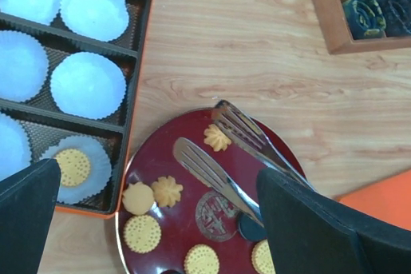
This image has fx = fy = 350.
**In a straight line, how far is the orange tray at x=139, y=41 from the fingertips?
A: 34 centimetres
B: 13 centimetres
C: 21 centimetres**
A

